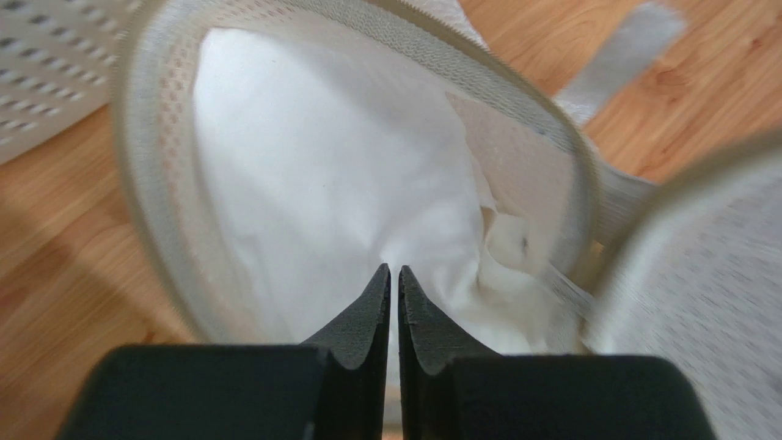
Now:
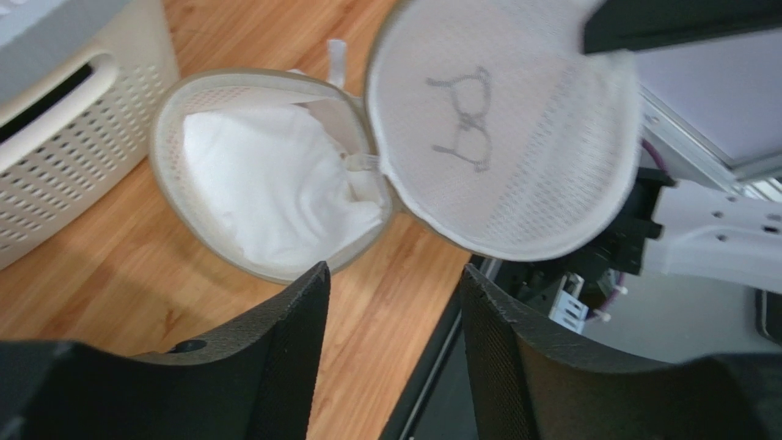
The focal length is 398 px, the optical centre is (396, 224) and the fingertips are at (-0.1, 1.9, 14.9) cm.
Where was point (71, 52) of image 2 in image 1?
out of view
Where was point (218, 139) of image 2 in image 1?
[265, 91]
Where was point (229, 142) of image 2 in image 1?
[286, 102]
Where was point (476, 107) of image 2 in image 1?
out of view
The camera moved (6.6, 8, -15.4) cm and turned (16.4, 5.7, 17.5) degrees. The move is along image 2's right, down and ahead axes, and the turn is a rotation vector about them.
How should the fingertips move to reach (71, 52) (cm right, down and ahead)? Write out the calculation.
Same point in image 1: out of view, so can't triangulate
Depth by eye ≈ 17.8 cm
Right of the camera ≈ -14.7 cm
Down from the camera ≈ -7.8 cm
Offset = (right, down, depth) − fingertips = (-14.7, -7.8, 17.8) − (-0.1, 1.9, 14.9) = (-14.6, -9.7, 2.9) cm
Between the fingers? no
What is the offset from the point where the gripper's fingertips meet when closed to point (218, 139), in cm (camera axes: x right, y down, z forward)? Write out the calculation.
Same point in image 1: (265, 91)
Lens distortion: small
Without the rotation = (265, 91) rotated by (-16.4, -5.7, -17.5) degrees = (209, 256)
Parallax in y = 256 − 139 = 117 px
Pixels from centre = 256 − 224 = 32 px
Depth = (focal length × move down − pixels from centre × move ahead) / parallax = (398 × 8 − 32 × (-15.4)) / 117 = (3184 − (-492.8)) / 117 = 3676.8 / 117 = 31.4 cm
Right of the camera ≈ -14.2 cm
Down from the camera ≈ -6.7 cm
Offset = (right, down, depth) − fingertips = (-14.2, -6.7, 31.4) − (-0.1, 1.9, 14.9) = (-14.1, -8.6, 16.5) cm
Between the fingers? no
